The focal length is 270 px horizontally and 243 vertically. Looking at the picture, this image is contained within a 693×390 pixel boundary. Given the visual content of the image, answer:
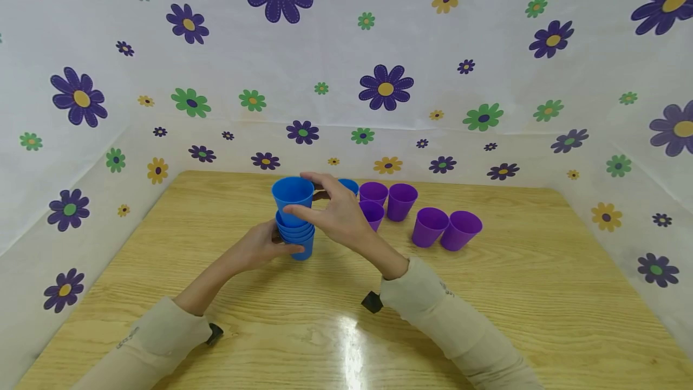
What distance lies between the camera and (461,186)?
2.267 feet

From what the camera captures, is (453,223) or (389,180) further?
(389,180)

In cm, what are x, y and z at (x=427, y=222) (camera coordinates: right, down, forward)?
(15.6, 5.8, 51.0)

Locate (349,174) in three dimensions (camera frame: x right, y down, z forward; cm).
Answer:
(1.2, -5.9, 68.8)

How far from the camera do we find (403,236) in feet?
1.88

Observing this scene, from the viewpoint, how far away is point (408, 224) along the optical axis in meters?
0.59

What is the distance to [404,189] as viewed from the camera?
567mm

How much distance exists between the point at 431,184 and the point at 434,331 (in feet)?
1.40

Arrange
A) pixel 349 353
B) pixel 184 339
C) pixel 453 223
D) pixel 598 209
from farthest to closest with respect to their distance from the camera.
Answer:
pixel 598 209 > pixel 453 223 > pixel 349 353 > pixel 184 339

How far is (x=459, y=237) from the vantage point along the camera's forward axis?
20.21 inches

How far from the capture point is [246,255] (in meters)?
0.40

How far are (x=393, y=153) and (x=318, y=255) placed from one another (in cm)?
31.0

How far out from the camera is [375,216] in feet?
1.74

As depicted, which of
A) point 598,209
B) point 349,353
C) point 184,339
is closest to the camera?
point 184,339

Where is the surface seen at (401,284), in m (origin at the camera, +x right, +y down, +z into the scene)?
(0.072, 0.129, 0.345)

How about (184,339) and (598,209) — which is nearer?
(184,339)

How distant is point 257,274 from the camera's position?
0.50 meters

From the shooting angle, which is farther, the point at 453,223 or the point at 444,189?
the point at 444,189

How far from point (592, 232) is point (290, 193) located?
66.4cm

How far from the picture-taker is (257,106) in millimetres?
540

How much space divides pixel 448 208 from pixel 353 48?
1.422 feet

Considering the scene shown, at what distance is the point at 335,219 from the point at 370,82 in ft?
1.00

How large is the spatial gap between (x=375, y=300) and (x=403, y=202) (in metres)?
0.25
